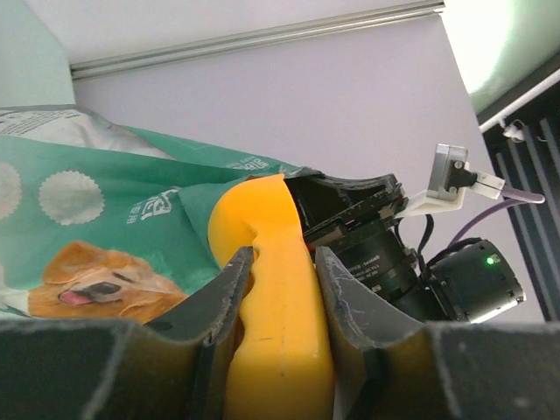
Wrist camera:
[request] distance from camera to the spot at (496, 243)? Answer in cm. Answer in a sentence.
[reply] The camera is 88 cm from the spot at (496, 243).
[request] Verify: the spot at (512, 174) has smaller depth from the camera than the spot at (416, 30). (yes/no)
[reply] no
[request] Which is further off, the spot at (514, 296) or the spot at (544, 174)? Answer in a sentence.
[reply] The more distant is the spot at (544, 174).
